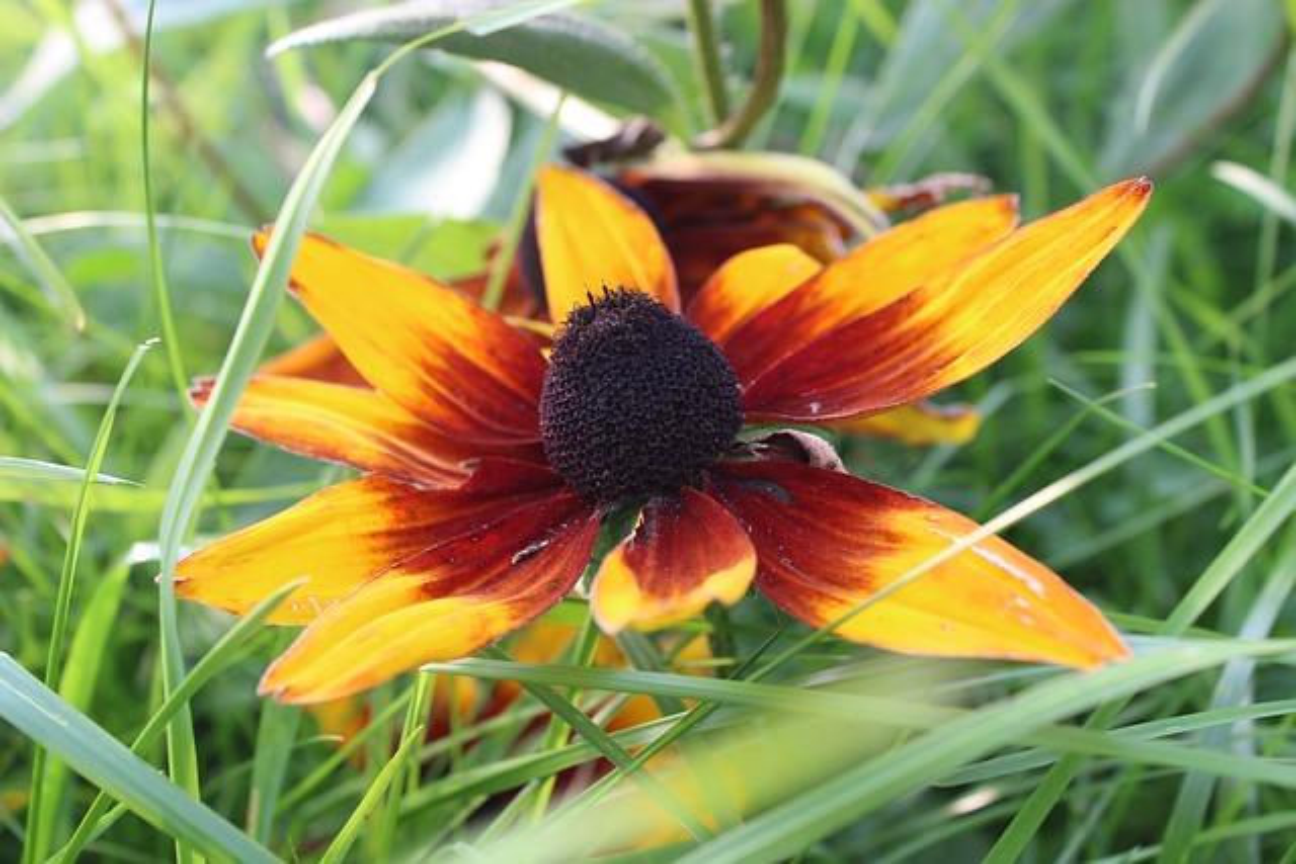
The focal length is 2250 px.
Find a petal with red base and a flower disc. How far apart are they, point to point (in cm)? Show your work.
Petal with red base: pixel (883, 549), depth ~ 19.4 cm
Flower disc: pixel (634, 399), depth ~ 21.1 cm
Offset in the image plane ~ 2.5 cm
Depth offset = 21.1 - 19.4 = 1.7 cm
Straight-line distance = sqrt(offset in the image plane**2 + depth offset**2) = sqrt(2.5**2 + 1.7**2) = 3.0 cm
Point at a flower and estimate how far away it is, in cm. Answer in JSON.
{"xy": [646, 444], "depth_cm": 21.0}
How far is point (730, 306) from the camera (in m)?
0.241
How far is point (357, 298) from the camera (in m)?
0.227
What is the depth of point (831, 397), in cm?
21.7
